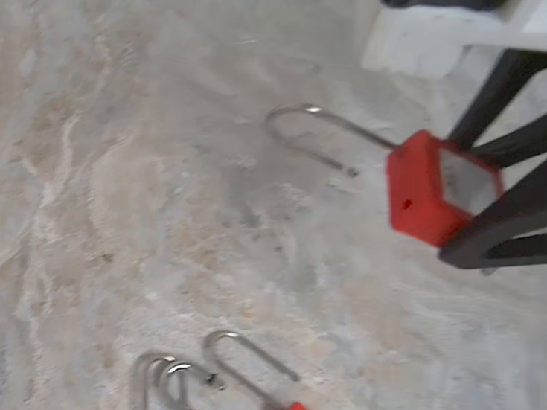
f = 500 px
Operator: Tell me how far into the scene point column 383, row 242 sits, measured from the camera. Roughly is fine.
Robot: 41 cm
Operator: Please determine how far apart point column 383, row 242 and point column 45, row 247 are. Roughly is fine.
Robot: 25 cm
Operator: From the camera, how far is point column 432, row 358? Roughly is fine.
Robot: 37 cm
